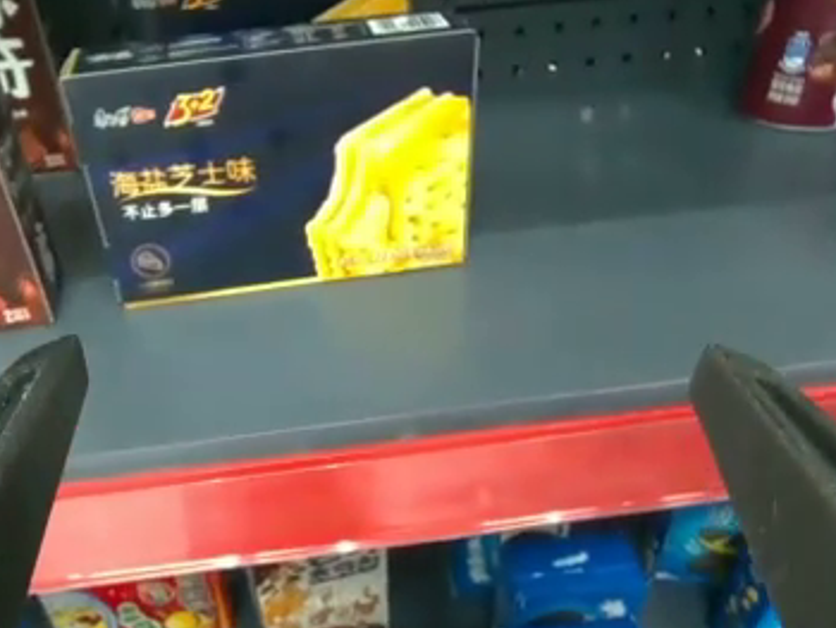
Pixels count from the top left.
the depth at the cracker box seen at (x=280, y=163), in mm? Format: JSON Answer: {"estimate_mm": 318}
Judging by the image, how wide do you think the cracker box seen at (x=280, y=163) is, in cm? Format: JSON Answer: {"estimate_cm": 10.2}
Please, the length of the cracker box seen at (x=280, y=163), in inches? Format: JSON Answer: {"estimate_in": 6.2}
